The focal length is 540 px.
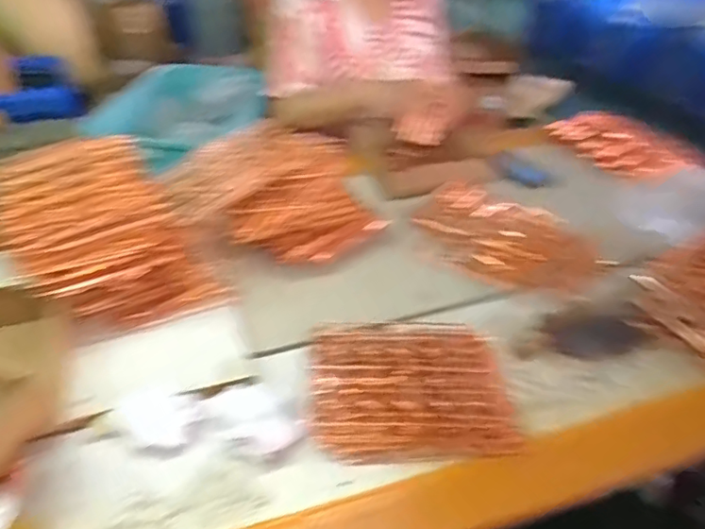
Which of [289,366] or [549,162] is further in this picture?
[549,162]

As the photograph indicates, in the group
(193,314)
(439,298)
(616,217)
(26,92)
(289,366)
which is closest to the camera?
(289,366)

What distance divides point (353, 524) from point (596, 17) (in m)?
2.47

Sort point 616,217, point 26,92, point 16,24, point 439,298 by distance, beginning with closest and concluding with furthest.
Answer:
point 439,298
point 616,217
point 26,92
point 16,24

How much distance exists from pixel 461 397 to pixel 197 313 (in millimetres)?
384

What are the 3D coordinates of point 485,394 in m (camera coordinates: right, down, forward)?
(0.155, 0.152, 0.645)

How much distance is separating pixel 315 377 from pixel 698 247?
550 millimetres

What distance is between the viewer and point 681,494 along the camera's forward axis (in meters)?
1.21

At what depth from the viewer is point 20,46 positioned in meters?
2.21

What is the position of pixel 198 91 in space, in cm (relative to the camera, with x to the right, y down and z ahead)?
(-57.1, -64.1, 198.3)

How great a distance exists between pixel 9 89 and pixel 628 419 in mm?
2160

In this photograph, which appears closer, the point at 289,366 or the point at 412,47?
the point at 289,366

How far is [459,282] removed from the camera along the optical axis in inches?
33.34

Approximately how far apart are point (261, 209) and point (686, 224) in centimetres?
76.7

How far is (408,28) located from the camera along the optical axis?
1202 millimetres

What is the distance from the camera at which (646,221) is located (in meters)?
1.07

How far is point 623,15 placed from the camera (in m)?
2.11

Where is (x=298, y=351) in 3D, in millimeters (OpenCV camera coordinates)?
(-69, 112, 693)

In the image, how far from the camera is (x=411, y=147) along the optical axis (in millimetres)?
1040

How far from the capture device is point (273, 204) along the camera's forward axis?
805 millimetres

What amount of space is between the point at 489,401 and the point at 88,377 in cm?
53.2

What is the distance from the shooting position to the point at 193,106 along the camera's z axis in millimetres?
1952

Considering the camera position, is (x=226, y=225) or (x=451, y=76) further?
(x=451, y=76)
